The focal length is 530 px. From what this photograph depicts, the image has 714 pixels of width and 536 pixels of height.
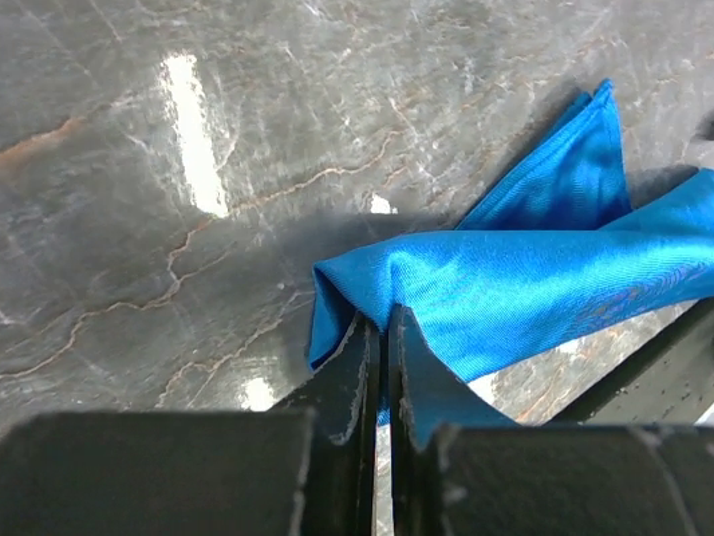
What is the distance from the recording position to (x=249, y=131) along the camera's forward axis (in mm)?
126

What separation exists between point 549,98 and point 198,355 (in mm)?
147

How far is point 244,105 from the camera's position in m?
0.12

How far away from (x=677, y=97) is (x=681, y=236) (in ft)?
0.24

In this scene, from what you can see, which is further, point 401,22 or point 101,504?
point 401,22

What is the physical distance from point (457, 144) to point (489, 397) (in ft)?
0.38

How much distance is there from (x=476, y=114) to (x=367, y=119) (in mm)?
43

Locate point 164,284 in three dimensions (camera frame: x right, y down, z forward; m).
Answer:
(-0.045, 0.004, 0.126)

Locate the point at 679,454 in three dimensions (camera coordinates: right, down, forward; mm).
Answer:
(20, 12, 31)

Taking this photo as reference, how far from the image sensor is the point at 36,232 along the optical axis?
108mm

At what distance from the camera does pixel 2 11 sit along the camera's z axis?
9.3 centimetres

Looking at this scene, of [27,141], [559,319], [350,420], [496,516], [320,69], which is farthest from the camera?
[559,319]

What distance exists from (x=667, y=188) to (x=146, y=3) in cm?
26.3

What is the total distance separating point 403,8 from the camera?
0.14 metres

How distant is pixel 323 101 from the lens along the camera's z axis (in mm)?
134

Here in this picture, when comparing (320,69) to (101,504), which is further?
(320,69)

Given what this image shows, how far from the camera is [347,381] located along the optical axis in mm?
92

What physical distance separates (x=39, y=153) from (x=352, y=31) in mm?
77

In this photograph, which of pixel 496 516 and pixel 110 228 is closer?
pixel 496 516

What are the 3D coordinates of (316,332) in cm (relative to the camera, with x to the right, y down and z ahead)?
(-1.2, 1.9, 15.7)

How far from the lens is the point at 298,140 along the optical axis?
0.13 meters

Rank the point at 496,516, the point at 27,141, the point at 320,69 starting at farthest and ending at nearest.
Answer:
the point at 320,69 > the point at 27,141 > the point at 496,516

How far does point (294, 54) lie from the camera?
12.5 cm
